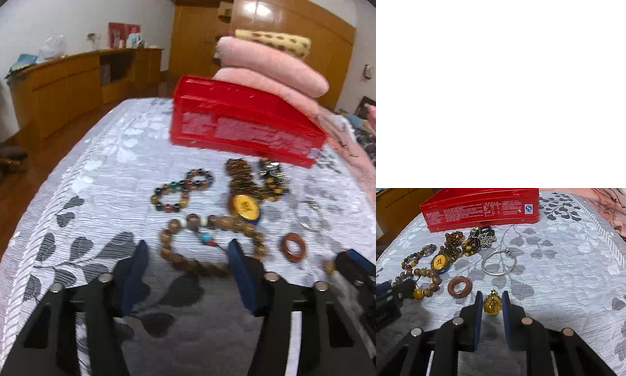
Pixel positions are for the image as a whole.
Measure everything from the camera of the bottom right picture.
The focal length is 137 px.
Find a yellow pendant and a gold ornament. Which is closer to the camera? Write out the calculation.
Yellow pendant: pixel (440, 262), depth ≈ 19.5 cm
Gold ornament: pixel (493, 305), depth ≈ 12.3 cm
Compare the depths: 12.3 < 19.5
Closer to the camera: gold ornament
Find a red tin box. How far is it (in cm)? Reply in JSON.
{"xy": [479, 208], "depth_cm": 23.8}
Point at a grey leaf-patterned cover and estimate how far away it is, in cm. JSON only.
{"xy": [570, 272], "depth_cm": 15.4}
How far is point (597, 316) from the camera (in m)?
0.105
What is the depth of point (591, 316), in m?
0.108
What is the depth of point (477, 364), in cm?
9.8
